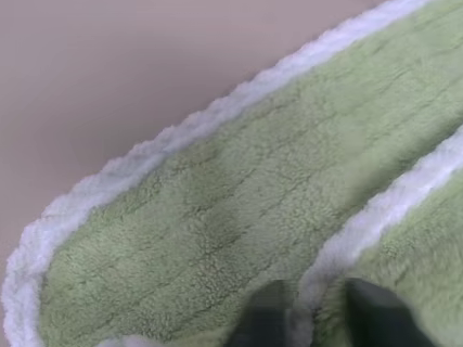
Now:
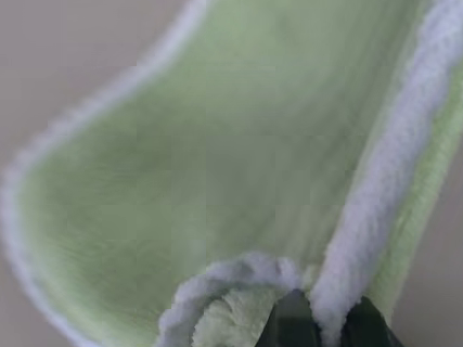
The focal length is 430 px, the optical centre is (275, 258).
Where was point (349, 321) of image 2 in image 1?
on the gripper
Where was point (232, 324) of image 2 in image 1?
moved
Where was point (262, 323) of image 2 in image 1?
moved
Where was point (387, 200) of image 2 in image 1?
moved
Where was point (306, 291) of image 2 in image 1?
moved
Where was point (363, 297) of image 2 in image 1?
on the gripper
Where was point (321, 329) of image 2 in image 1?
on the gripper
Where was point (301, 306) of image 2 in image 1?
on the gripper
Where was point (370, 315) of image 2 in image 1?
on the gripper
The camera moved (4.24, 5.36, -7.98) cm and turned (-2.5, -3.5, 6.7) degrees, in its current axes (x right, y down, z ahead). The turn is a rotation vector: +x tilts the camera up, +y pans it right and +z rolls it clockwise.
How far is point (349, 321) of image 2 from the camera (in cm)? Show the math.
In image 1: it moves with the camera, so can't triangulate
Depth by eye ~ 7.4 cm
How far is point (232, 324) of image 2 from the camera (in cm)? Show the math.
In image 1: it moved, so can't triangulate
Depth by eye ~ 9.0 cm
